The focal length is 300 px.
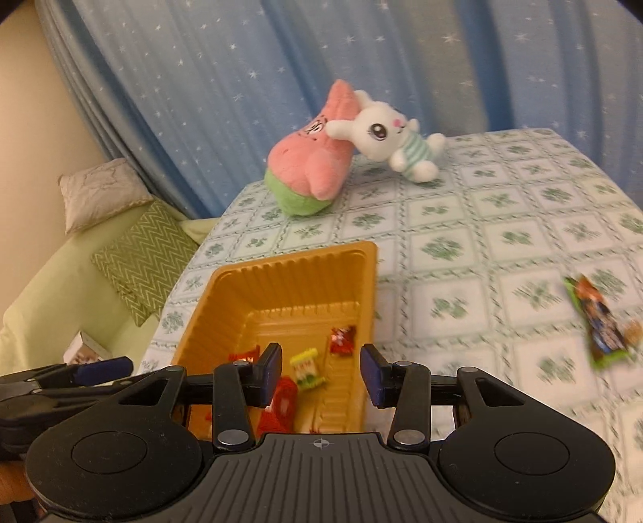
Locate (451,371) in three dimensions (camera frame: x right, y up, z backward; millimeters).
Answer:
(119, -85, -247)

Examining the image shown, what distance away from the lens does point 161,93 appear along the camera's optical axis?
909 millimetres

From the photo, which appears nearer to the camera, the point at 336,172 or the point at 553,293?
the point at 553,293

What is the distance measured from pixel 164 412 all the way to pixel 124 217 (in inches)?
53.78

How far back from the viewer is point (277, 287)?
36.9 cm

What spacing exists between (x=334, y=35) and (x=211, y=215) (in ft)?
3.40

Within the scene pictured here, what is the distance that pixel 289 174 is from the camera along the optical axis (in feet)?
1.50

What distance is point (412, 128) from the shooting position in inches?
17.81

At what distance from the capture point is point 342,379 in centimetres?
28.5

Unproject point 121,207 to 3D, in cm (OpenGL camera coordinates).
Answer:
(-87.6, 31.2, -108.9)

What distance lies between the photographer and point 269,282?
0.37 meters

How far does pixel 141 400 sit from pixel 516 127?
834mm

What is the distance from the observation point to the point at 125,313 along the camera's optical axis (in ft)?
3.73

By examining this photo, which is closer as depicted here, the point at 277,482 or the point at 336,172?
the point at 277,482

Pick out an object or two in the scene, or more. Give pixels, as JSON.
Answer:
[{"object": "green wrapper", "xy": [603, 322]}]

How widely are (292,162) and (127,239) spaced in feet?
3.13

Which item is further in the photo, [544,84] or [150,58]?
[150,58]

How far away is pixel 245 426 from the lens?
0.199ft
